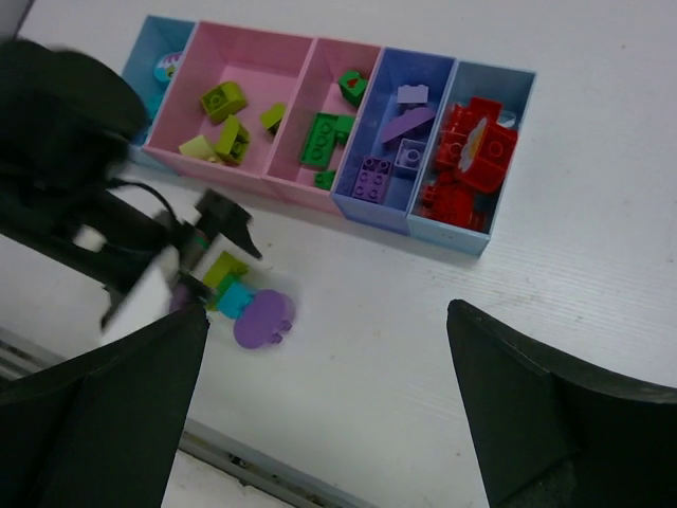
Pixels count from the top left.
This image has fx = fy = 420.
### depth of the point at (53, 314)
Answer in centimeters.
Depth: 51.7 centimeters.

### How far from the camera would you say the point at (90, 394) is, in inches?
Roughly 3.2 inches.

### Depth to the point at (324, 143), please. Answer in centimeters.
Approximately 47.0 centimeters.

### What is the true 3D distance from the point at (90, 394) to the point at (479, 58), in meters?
approx 0.508 meters

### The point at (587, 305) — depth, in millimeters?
Its depth is about 394 millimeters.

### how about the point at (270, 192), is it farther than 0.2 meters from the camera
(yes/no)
yes

